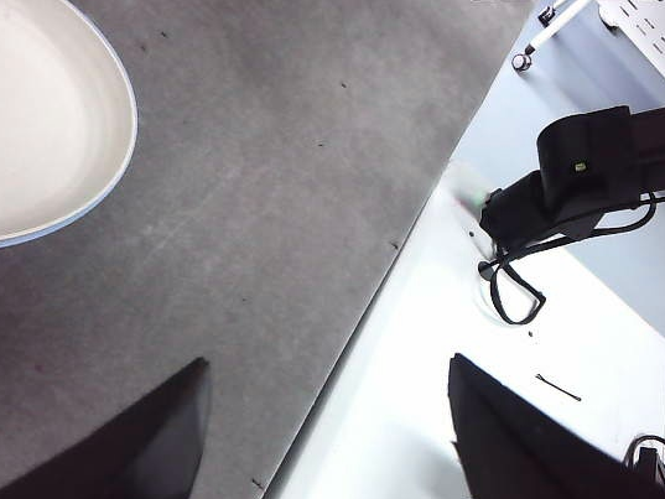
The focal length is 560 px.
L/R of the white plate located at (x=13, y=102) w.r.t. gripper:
Left
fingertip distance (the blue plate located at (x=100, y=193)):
22.5 centimeters
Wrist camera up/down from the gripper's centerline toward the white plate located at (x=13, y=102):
Up
